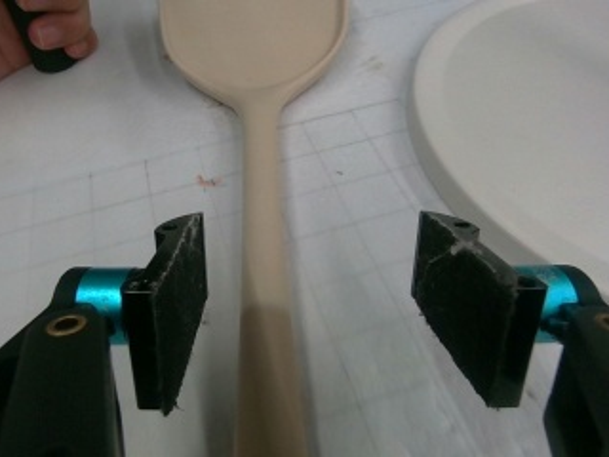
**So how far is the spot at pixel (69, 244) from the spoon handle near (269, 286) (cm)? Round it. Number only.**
8

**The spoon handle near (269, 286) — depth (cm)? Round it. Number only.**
13

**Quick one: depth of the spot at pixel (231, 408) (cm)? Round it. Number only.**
12

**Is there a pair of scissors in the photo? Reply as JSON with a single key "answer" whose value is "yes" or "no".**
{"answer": "no"}

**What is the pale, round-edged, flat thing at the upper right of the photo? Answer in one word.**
Plate

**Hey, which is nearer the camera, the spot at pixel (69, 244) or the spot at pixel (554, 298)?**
spot at pixel (554, 298)

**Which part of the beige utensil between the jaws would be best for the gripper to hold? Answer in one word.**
Handle

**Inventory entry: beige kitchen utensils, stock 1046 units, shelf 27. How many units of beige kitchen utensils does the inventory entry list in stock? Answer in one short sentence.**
The entry lists 1046 units in stock.

